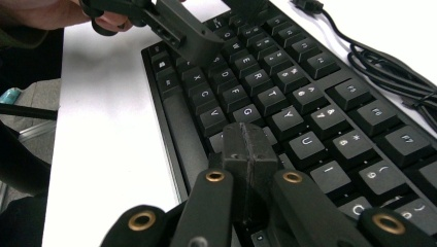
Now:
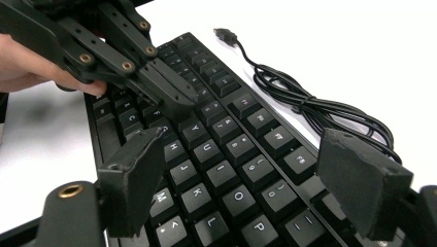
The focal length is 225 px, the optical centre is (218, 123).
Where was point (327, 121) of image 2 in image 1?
out of view
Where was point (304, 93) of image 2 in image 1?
[428, 84]
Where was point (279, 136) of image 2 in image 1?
[408, 139]
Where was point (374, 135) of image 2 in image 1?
out of view
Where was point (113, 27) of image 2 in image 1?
out of view
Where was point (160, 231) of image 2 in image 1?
[256, 236]
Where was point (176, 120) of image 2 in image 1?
[262, 102]
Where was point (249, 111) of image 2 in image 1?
[359, 101]
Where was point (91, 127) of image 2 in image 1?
[156, 99]
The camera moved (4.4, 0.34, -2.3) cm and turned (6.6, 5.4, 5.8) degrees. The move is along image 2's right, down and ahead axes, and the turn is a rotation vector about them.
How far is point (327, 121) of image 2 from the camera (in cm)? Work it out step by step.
Match in image 1: out of view, so can't triangulate
Depth ≈ 15.2 cm
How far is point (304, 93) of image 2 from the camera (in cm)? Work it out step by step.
Match in image 1: (428, 84)
Lens distortion: small
Without the rotation = (428, 84) rotated by (-6.6, -5.4, -5.8) degrees = (385, 94)
Shift in x = 385 - 304 = 81 px
Pixels from centre = 385 - 218 = 167 px
Depth = (focal length * move right - pixels from centre * move ahead) / shift = (225 * 4.4 - 167 * (-2.3)) / 81 = (990 - (-384.1)) / 81 = 1374.1 / 81 = 17.0 cm
